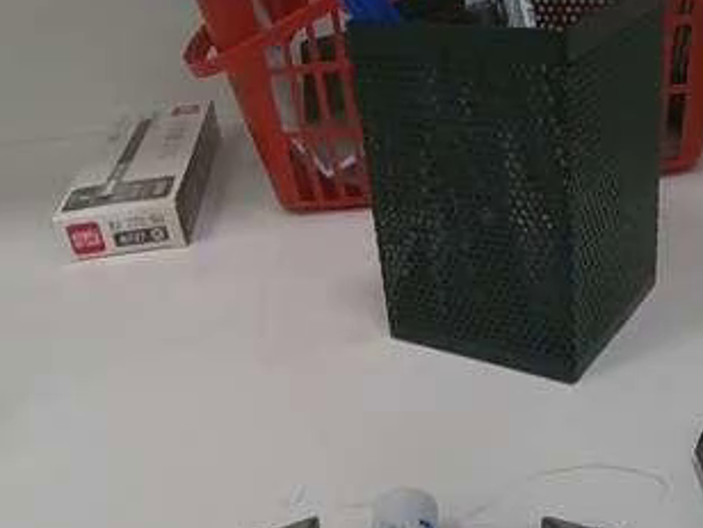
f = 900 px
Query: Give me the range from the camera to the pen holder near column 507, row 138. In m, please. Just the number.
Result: 0.243
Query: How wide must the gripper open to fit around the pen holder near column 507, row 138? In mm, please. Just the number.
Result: 94
